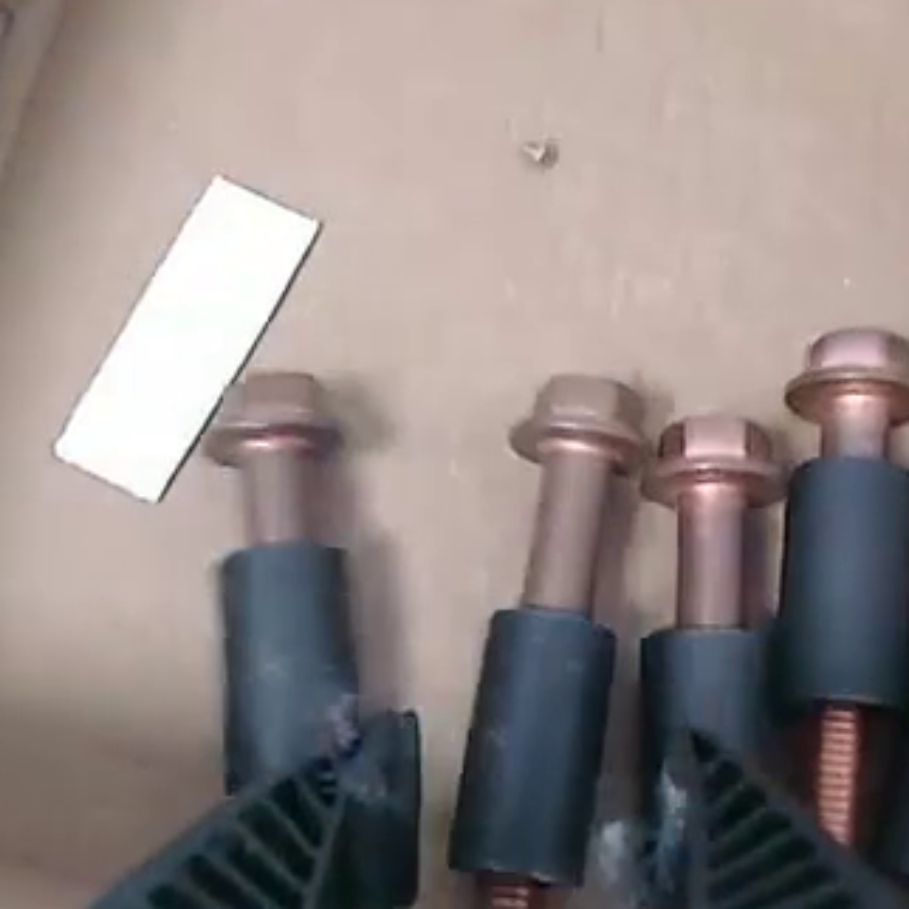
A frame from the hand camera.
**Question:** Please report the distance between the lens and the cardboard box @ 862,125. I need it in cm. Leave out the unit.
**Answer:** 20.7

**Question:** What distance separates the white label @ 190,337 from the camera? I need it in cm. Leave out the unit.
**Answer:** 18.8

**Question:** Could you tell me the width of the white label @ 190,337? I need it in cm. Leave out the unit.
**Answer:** 1.9

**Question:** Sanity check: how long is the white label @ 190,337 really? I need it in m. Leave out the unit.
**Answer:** 0.050

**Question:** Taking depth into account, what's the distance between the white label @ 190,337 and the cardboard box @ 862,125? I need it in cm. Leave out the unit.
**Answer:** 11.2

